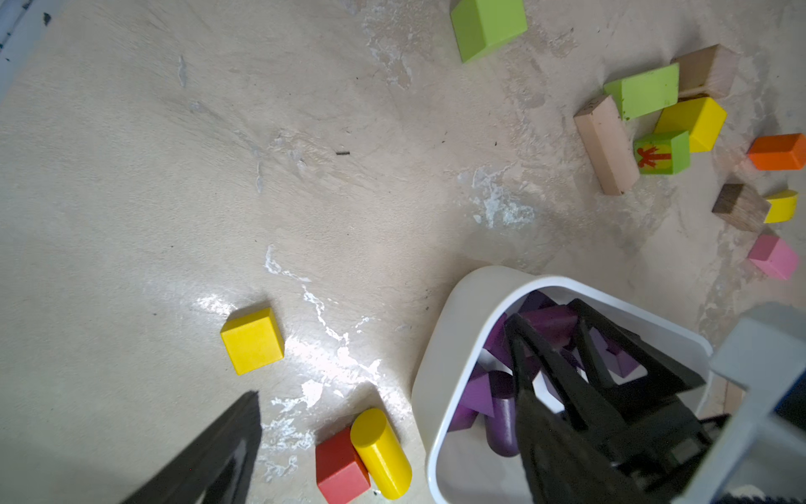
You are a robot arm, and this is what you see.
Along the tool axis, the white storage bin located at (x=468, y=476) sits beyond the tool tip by 2 in.
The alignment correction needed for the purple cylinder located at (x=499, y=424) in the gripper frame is 4 in to the right and 5 in down.
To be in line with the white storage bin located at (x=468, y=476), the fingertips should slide 2 in to the right.
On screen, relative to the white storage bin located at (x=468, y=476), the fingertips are higher.
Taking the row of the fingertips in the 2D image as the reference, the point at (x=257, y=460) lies below it.
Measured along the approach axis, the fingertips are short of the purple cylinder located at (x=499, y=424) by 3 in.
